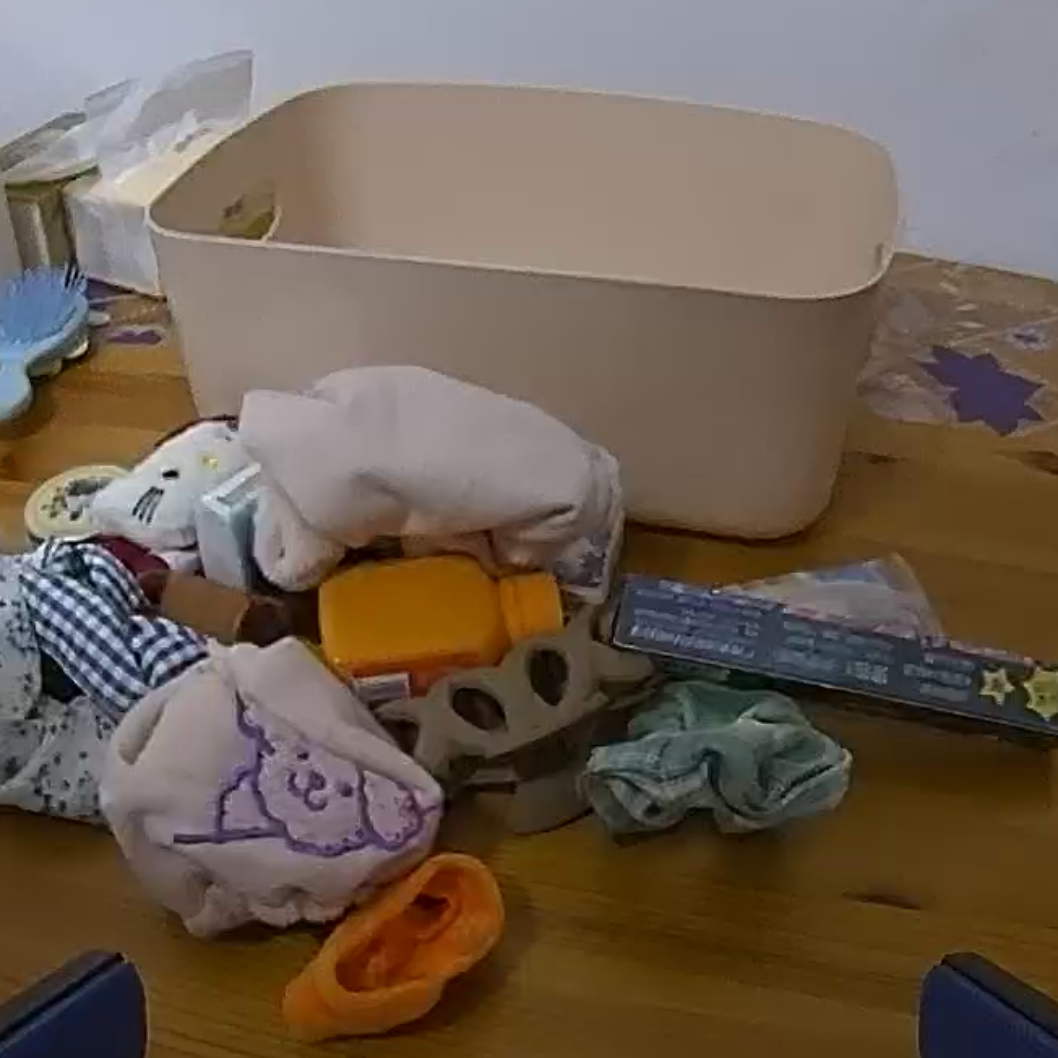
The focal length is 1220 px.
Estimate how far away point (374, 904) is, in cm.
35.3
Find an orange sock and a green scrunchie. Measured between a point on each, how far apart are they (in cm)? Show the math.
Orange sock: pixel (404, 951), depth ~ 35.7 cm
Green scrunchie: pixel (714, 776), depth ~ 34.8 cm
Gap across the image ~ 10.5 cm
Depth gap = 35.7 - 34.8 = 0.9 cm
Straight-line distance = sqrt(gap across the image**2 + depth gap**2) = sqrt(10.5**2 + 0.9**2) = 10.5 cm
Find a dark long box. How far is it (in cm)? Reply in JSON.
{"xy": [847, 666], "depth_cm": 39.6}
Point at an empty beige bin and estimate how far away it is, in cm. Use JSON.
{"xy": [539, 275], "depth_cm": 41.7}
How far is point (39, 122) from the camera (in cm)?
82.0
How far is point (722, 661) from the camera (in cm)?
39.6
